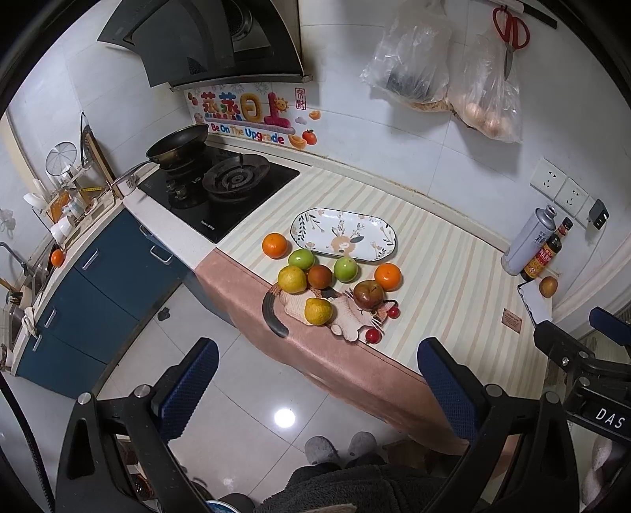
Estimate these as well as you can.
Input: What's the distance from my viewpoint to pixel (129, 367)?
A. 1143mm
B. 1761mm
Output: A
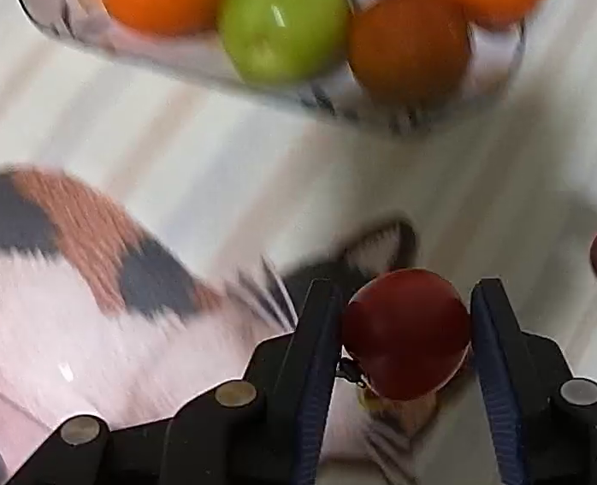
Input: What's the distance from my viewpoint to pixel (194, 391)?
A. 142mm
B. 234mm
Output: B
